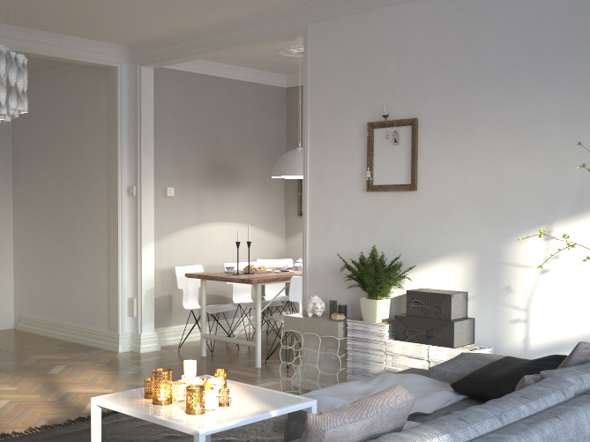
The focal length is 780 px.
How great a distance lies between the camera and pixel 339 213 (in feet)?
18.2

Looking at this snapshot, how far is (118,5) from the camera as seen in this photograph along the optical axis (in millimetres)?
5633

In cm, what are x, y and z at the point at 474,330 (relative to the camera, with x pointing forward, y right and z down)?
(486, 110, 67)

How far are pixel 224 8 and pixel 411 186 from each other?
6.35ft

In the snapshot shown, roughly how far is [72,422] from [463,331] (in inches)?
96.7

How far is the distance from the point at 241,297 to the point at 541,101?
13.3 ft

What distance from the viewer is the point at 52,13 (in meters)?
5.84

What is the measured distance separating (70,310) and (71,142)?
5.48ft

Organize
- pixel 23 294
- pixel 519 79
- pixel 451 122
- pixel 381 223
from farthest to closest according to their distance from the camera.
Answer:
pixel 23 294
pixel 381 223
pixel 451 122
pixel 519 79

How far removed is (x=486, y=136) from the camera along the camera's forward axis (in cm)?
481

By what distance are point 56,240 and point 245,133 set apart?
2259 mm

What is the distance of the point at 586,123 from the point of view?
14.5 feet

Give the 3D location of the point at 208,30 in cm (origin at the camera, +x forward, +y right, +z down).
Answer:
(634, -70, -154)

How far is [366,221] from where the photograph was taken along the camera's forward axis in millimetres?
5404

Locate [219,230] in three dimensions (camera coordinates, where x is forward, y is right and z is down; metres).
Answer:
(8.03, -0.78, 0.10)

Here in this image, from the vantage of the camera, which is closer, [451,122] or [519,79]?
[519,79]

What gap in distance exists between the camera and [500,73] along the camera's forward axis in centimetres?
475

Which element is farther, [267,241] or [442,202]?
[267,241]

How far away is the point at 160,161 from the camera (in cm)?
745

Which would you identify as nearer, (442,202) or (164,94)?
(442,202)

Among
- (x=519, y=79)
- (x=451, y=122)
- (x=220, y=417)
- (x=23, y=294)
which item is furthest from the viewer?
(x=23, y=294)

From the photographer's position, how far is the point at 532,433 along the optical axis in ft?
7.49

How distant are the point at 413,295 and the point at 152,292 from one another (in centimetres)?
309
